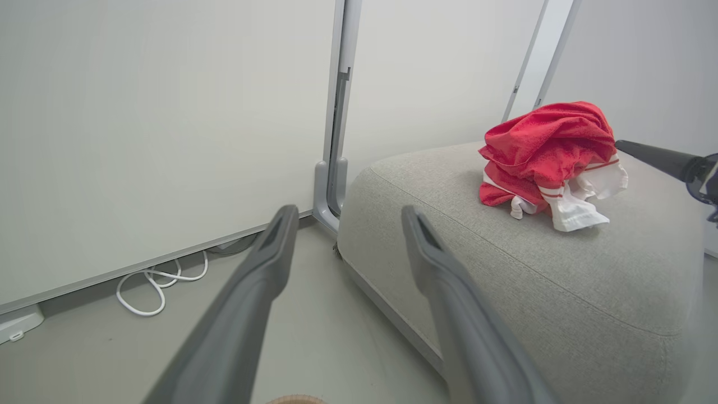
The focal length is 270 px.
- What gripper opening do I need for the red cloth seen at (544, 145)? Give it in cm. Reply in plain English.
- The width of the red cloth seen at (544, 145) is 11.2cm.
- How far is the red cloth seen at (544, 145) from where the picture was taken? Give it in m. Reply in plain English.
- Along the camera's viewing axis, the red cloth seen at (544, 145) is 0.380m out.
